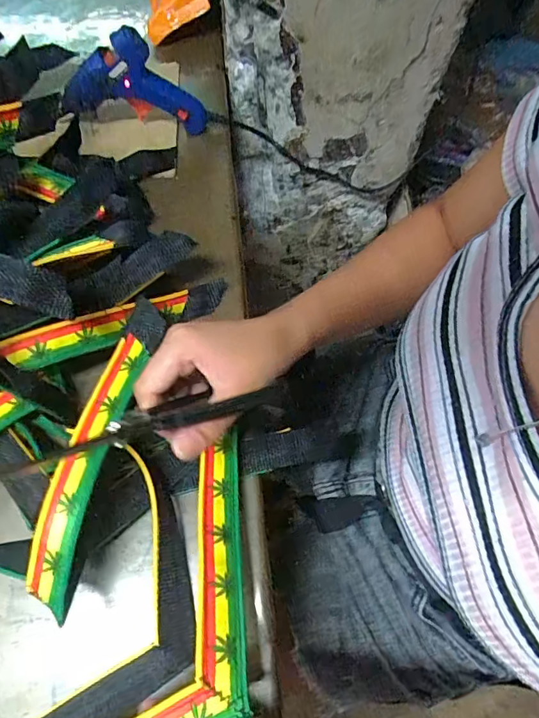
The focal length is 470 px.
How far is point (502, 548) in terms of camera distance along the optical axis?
0.709 feet

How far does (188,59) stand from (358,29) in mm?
197

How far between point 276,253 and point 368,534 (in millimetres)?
403

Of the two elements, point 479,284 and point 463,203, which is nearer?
point 479,284

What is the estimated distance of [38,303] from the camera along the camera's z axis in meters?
0.282

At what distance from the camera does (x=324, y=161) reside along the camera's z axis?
522mm

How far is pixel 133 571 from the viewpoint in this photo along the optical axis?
1.011 feet

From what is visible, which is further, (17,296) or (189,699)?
(17,296)

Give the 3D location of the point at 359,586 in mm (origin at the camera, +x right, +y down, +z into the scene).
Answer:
(84, 211, 435)

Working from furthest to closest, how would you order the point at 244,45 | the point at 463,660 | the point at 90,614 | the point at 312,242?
the point at 312,242 → the point at 244,45 → the point at 463,660 → the point at 90,614

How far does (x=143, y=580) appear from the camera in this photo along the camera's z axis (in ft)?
0.995

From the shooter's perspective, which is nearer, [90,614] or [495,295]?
[495,295]

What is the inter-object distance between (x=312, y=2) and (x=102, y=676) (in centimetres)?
49.8

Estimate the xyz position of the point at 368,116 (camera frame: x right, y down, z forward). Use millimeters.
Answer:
(100, -246, 473)

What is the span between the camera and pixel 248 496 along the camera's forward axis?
34.2cm

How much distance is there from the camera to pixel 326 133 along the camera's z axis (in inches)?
19.13

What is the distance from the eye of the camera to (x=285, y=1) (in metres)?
0.368

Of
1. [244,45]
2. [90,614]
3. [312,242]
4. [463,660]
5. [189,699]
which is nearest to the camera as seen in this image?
[189,699]

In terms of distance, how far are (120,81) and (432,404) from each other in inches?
15.44

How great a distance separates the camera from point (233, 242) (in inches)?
16.52

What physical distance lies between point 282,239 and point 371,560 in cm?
41.9

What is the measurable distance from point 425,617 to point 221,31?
60.0 cm

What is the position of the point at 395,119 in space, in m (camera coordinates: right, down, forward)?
(0.128, -0.243, 0.477)
